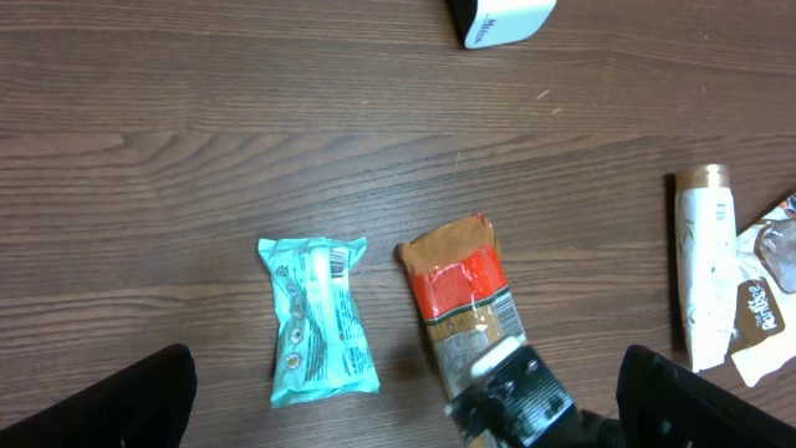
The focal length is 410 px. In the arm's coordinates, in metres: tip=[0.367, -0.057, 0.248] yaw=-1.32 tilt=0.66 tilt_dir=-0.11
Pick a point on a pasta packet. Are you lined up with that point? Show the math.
Pasta packet: at (452, 256)
Spot straight below the gripper: (319, 313)
Gap right in the picture: about 0.109 m
Gap up in the picture: about 0.046 m
Picture right, in the arm's axes = (cos(yaw), sin(yaw)) = (cos(-1.32), sin(-1.32)) = (0.248, -0.969)
Picture up, in the arm's axes = (-sin(yaw), cos(yaw)) = (0.969, 0.248)
Move = gap right * picture right + gap up * picture up = 0.109 * (0.248, -0.969) + 0.046 * (0.969, 0.248) = (0.072, -0.094) m
Target = tip + move = (0.367, -0.057) + (0.072, -0.094) = (0.439, -0.151) m
Distance to move = sqrt(0.072^2 + (-0.094)^2) = 0.118 m
Lined up (within 0.02 m)? 0.118 >= 0.02, so no
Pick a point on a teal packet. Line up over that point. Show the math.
Teal packet: at (325, 360)
Spot straight below the gripper: (319, 313)
Gap right in the picture: about 0.006 m
Gap up in the picture: about -0.034 m
Picture right, in the arm's axes = (cos(yaw), sin(yaw)) = (cos(-1.32), sin(-1.32)) = (0.248, -0.969)
Picture up, in the arm's axes = (-sin(yaw), cos(yaw)) = (0.969, 0.248)
Move = gap right * picture right + gap up * picture up = 0.006 * (0.248, -0.969) + (-0.034) * (0.969, 0.248) = (-0.031, -0.014) m
Target = tip + move = (0.367, -0.057) + (-0.031, -0.014) = (0.336, -0.071) m
Distance to move = sqrt((-0.031)^2 + (-0.014)^2) = 0.034 m
Lined up before moving (within 0.02 m)? 0.034 >= 0.02, so no
